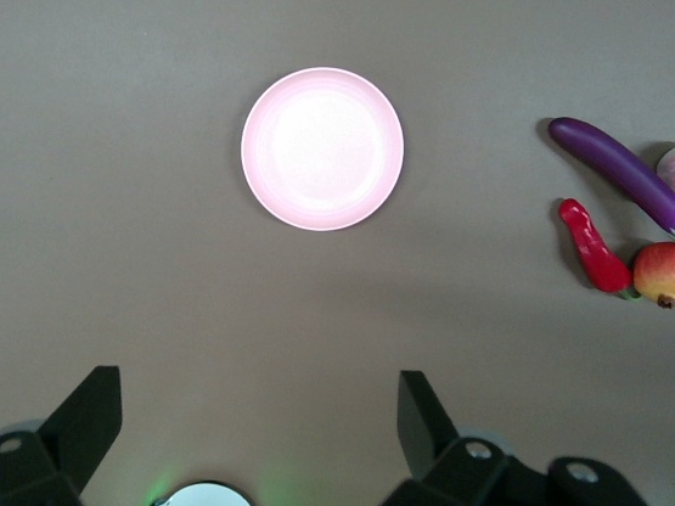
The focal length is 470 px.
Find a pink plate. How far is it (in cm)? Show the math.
Position in the image: (322, 134)
Edges: (264, 206), (379, 92)
Size in pixels = sqrt((379 - 264)^2 + (206 - 92)^2) = 162 px
Physical size ≈ 19.6 cm
Depth = focal length * physical size / size in pixels = 470 * 19.6 / 162 = 56.9 cm
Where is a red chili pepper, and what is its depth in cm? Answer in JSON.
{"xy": [608, 274], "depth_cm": 58.4}
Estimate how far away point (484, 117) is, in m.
0.59
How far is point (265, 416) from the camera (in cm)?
66.5
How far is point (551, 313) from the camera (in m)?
0.63
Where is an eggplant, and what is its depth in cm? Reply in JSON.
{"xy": [586, 141], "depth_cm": 55.2}
